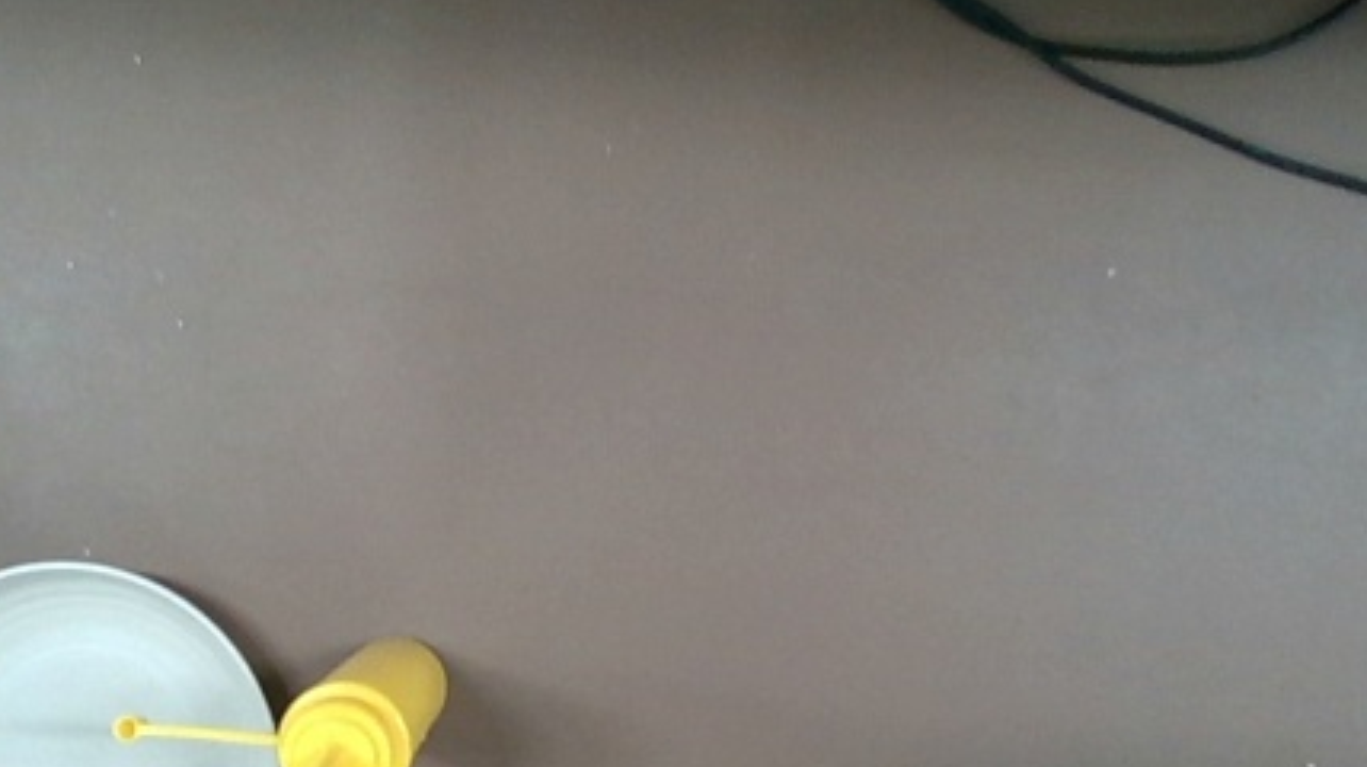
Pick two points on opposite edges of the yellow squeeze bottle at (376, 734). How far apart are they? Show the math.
Physical span ~ 4.2 cm
Endpoints: (323, 682), (407, 765)
Span in pixels = sqrt((407 - 323)**2 + (765 - 682)**2) = 118 px
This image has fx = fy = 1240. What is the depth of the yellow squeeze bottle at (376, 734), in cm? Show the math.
Depth = focal length * physical span / span in pixels = 1240 * 4.2 / 118 = 44.1 cm
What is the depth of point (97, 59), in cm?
56.9
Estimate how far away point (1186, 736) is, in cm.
57.5
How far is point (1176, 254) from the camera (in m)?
0.57
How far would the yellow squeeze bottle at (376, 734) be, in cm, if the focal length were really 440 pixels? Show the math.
Depth = focal length * physical span / span in pixels = 440 * 4.2 / 118 = 15.7 cm
